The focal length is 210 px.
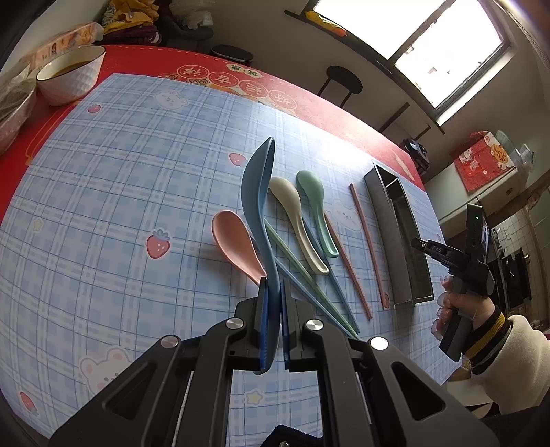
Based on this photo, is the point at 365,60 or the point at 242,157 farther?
the point at 365,60

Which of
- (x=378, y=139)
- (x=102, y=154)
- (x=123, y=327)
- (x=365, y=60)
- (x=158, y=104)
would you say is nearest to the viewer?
(x=123, y=327)

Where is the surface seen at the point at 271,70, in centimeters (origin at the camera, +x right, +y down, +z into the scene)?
(-1.0, -93.6, 100.4)

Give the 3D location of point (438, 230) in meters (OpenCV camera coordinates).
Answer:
(0.532, 0.005, 0.531)

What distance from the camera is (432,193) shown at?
1.58 meters

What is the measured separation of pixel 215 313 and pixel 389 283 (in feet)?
0.92

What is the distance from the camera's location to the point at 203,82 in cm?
33.9

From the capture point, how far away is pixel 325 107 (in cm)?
52.0

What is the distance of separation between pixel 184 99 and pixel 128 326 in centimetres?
34.3

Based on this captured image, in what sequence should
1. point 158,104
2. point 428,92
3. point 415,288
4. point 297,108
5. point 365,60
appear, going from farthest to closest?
point 428,92 → point 365,60 → point 297,108 → point 415,288 → point 158,104

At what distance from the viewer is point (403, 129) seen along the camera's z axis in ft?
4.35

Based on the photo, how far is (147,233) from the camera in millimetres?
185

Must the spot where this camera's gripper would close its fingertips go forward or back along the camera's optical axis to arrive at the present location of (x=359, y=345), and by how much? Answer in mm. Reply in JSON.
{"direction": "back", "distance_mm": 58}

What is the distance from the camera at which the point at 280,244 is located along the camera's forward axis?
0.24 meters

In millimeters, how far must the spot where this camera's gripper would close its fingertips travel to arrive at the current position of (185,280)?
100

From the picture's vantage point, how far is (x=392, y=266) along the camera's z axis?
0.32 metres

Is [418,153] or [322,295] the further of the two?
[418,153]

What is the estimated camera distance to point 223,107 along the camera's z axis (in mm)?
321

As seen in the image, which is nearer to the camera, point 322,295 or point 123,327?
point 123,327

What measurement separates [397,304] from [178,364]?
0.34m

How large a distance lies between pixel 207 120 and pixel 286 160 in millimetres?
143

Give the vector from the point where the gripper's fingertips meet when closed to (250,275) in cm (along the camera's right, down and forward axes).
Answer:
(-2.1, 1.1, 6.9)

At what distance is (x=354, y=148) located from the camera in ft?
1.53

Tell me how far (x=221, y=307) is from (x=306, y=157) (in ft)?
0.92

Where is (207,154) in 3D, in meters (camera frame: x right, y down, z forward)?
(-0.088, -0.098, 0.261)

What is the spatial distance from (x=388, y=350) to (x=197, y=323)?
0.16 meters

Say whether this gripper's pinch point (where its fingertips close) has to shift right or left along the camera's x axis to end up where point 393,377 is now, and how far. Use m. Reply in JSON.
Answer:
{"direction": "right", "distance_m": 0.039}
